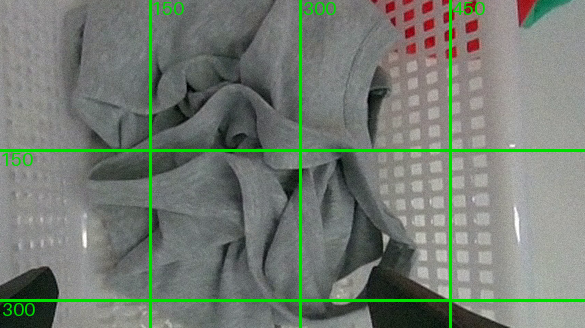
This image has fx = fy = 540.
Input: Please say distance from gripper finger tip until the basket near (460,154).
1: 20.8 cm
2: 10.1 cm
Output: 1
